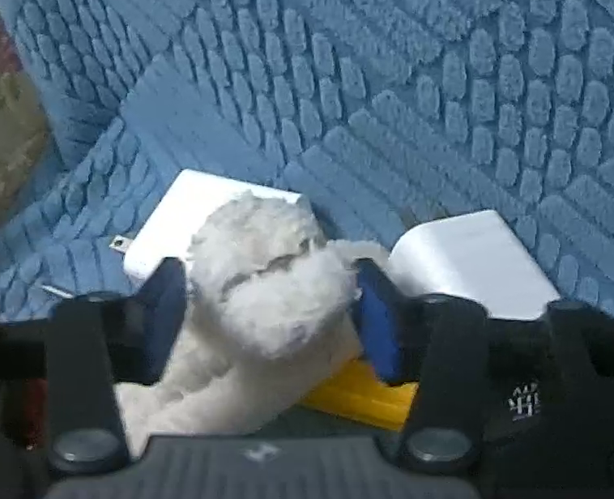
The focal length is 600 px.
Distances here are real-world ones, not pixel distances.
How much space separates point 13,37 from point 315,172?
0.145m

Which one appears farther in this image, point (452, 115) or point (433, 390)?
point (452, 115)

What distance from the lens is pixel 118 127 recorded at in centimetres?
25.4

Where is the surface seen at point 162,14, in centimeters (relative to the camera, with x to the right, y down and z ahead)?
(-4.9, -7.9, 18.8)

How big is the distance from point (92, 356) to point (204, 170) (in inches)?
6.91

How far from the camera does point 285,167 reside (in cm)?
21.8

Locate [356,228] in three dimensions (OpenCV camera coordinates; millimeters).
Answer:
(18, -8, 222)

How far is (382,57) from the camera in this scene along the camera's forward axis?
0.166m

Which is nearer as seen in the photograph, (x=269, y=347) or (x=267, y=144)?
(x=269, y=347)

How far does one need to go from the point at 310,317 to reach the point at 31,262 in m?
0.167

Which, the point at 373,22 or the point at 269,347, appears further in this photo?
the point at 373,22

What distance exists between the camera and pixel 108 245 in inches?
9.42

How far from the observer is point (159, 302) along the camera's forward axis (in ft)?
0.342

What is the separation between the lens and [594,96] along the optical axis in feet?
0.477

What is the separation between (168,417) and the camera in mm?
157

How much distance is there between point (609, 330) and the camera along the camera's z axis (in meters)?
0.083

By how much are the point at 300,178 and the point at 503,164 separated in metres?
0.076

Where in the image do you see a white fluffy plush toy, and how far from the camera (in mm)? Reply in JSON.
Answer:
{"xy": [272, 275], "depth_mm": 125}
